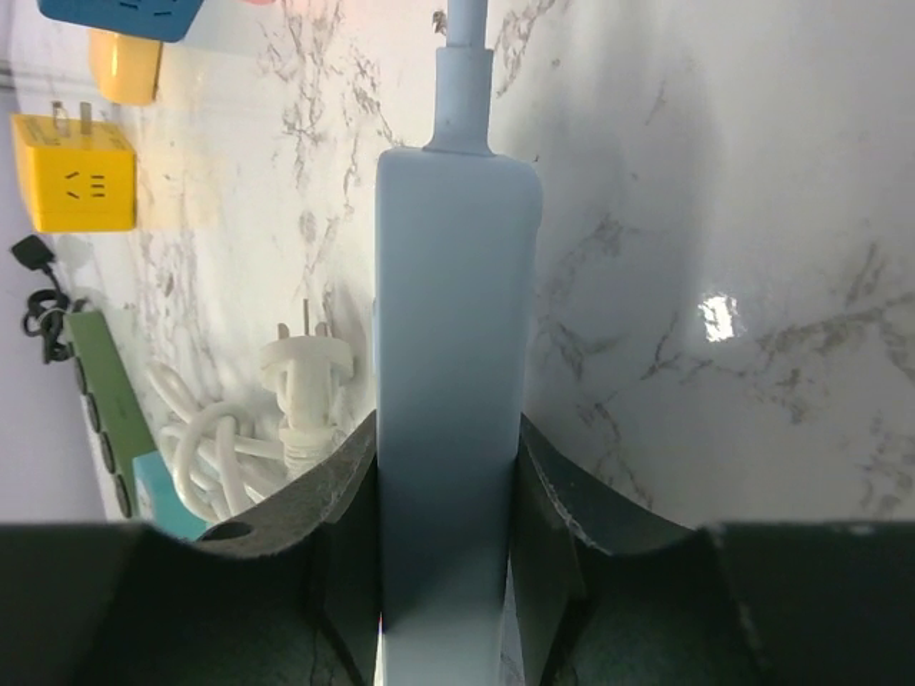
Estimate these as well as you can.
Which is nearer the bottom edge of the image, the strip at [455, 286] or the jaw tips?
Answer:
the jaw tips
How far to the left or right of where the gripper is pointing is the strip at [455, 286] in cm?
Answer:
right by 0.2
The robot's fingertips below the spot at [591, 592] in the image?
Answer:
no
